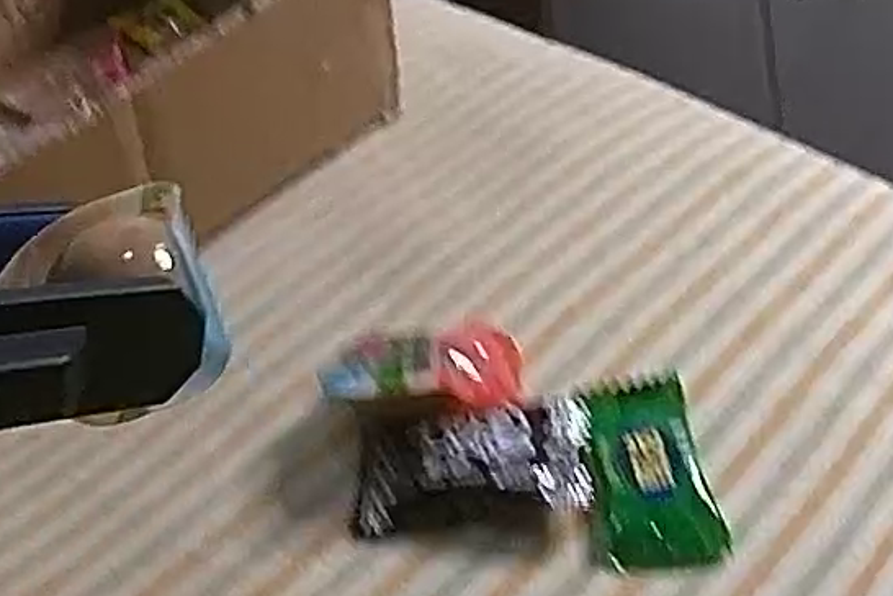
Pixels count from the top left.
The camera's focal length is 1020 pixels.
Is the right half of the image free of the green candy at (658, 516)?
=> No
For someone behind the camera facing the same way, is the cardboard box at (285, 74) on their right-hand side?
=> No
